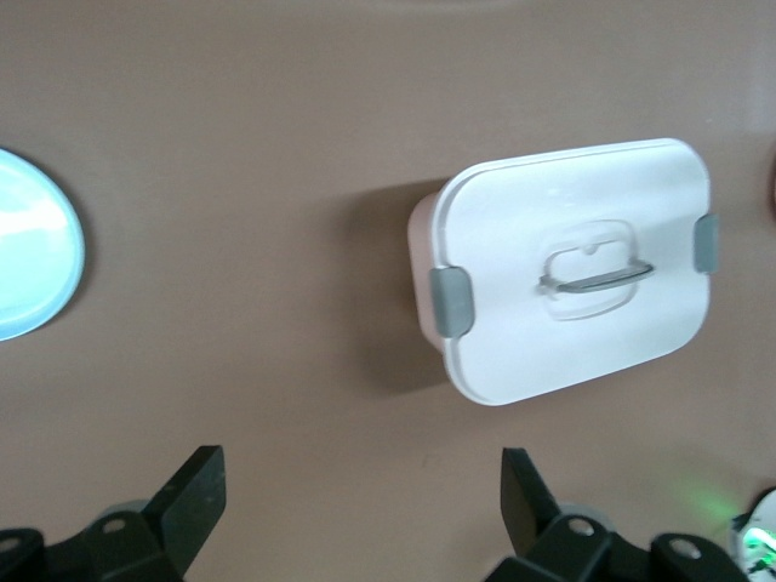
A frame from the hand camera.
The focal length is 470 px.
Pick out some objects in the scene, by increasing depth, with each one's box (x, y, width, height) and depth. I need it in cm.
light blue plate: [0, 149, 85, 192]; 44.9 cm
white lidded container: [409, 139, 308, 266]; 45.7 cm

